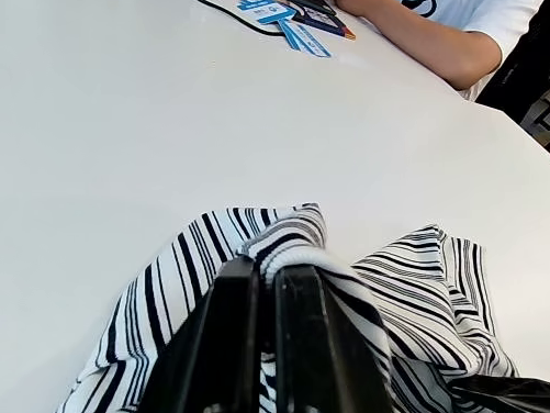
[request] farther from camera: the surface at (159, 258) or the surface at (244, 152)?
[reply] the surface at (244, 152)
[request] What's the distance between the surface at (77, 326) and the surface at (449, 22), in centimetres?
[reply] 97.4cm
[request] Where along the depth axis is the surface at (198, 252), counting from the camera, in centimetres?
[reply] 18.9cm
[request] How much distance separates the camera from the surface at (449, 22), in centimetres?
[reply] 83.1cm
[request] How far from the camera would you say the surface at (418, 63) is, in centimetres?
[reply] 74.7cm
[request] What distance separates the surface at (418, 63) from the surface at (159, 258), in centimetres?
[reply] 74.9cm
